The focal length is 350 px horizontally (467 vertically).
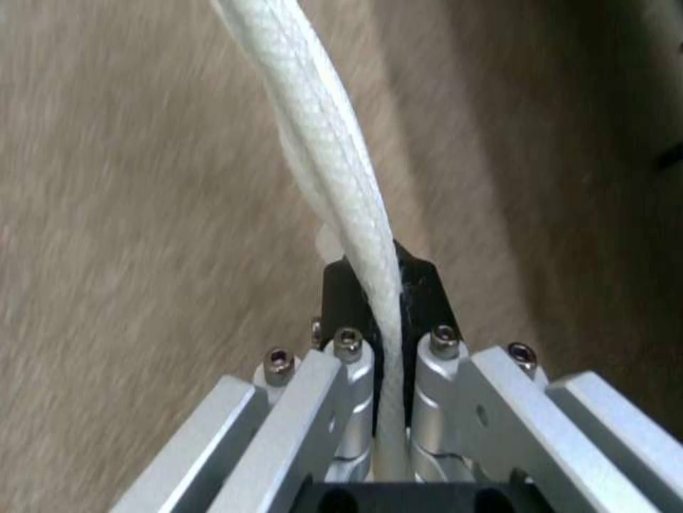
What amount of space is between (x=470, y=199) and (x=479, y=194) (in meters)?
0.017

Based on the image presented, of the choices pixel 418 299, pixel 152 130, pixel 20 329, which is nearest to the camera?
pixel 418 299

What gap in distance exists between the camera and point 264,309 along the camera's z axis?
0.224 m

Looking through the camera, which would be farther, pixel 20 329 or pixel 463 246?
pixel 463 246

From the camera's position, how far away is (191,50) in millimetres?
242

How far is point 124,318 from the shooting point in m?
0.183

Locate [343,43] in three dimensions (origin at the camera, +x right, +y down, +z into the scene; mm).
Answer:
(1, -149, 326)

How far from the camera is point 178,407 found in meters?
0.186

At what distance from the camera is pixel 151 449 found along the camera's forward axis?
17.7 centimetres

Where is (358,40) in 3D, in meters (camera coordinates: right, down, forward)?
(0.015, -0.156, 0.337)

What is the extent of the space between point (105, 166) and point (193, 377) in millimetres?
103

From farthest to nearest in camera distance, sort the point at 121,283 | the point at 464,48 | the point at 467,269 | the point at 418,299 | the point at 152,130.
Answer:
the point at 464,48 → the point at 467,269 → the point at 152,130 → the point at 121,283 → the point at 418,299

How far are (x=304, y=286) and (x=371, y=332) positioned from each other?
5.70 inches

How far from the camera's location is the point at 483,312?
12.77 inches

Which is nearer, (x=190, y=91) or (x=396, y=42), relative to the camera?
(x=190, y=91)

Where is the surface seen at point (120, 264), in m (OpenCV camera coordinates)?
(-0.121, 0.004, 0.188)

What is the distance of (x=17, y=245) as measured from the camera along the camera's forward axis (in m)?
0.168

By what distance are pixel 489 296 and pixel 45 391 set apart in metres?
0.329

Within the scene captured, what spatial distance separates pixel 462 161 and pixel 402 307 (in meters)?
0.299

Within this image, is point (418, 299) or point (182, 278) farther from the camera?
point (182, 278)

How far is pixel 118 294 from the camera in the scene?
0.605 feet

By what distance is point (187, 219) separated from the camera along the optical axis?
21.3cm

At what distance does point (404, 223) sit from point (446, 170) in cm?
8.3
